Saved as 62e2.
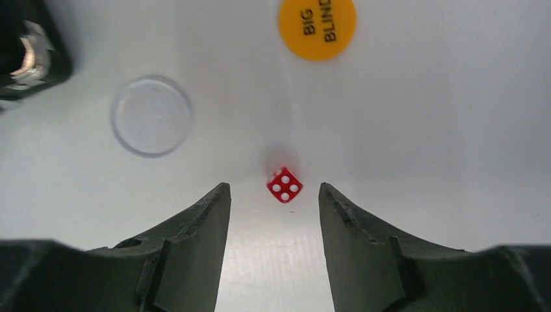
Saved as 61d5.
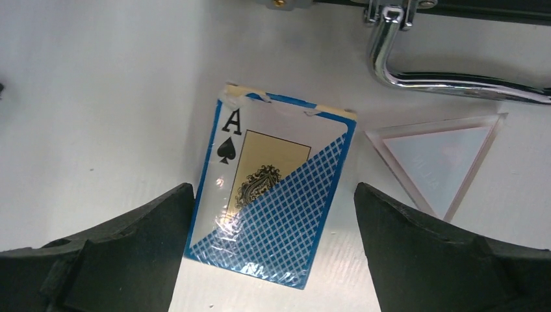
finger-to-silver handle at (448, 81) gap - 4.1 inches
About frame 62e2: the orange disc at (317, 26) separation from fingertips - 4.1 inches
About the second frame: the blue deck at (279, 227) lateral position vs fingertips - Right 0.1 inches
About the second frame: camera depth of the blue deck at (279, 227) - 6.0 inches
